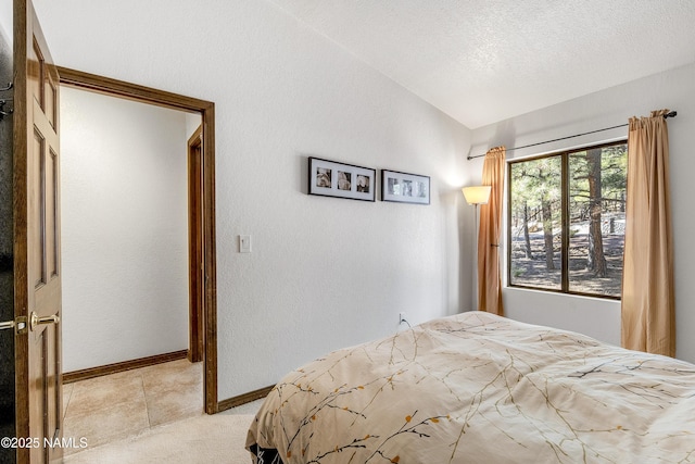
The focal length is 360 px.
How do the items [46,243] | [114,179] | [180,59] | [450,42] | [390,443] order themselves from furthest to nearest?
1. [114,179]
2. [450,42]
3. [180,59]
4. [46,243]
5. [390,443]

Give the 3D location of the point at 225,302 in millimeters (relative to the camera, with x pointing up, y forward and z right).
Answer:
(-476, 2412, -825)

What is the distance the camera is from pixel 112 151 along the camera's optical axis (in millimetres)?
3168

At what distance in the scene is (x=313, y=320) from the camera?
9.41ft

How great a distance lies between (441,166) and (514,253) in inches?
48.1

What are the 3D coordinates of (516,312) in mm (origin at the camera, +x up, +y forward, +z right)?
(-839, 3732, 1764)

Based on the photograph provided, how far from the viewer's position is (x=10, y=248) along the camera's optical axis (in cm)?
153

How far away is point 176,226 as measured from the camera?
11.6ft

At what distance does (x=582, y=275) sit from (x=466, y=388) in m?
2.79

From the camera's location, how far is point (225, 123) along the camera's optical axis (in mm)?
2412

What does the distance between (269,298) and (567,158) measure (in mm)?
3033

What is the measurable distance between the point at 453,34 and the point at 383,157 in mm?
1135

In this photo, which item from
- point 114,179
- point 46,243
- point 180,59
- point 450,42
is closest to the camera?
point 46,243

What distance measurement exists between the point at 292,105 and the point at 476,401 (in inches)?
92.5

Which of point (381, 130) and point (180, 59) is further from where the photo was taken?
point (381, 130)

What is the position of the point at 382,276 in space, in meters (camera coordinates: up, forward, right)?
(-0.42, 3.34, 0.33)

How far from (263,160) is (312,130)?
512 millimetres

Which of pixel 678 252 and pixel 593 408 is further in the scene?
pixel 678 252

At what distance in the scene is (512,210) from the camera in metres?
3.87

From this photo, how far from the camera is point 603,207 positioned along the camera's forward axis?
320 cm

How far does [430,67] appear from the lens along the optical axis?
309 centimetres

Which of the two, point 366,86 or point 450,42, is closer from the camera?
point 450,42

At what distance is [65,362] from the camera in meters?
2.88
